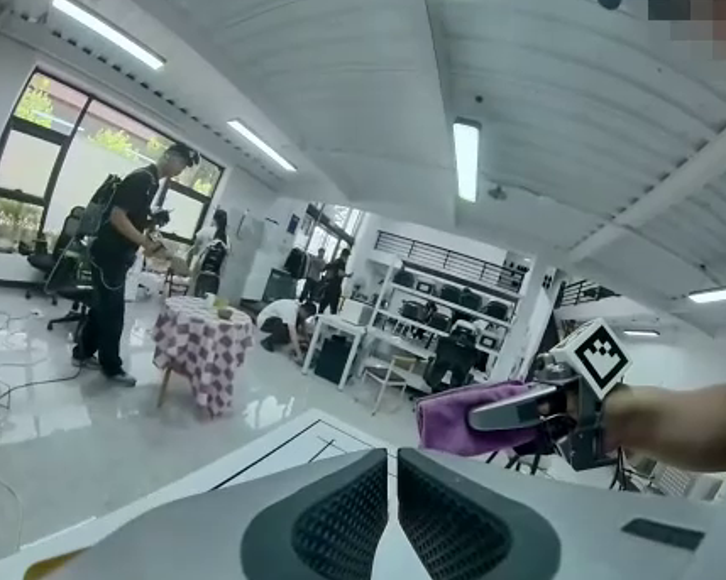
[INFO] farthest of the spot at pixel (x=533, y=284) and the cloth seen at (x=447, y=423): The spot at pixel (x=533, y=284)
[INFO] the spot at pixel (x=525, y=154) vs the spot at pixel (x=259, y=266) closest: The spot at pixel (x=525, y=154)
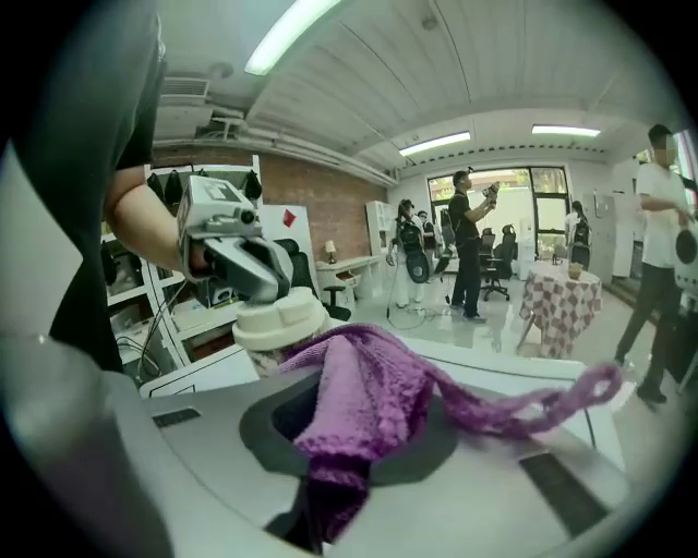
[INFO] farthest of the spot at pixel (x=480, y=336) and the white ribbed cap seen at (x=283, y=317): The spot at pixel (x=480, y=336)
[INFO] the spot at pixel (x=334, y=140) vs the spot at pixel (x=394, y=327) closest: The spot at pixel (x=394, y=327)
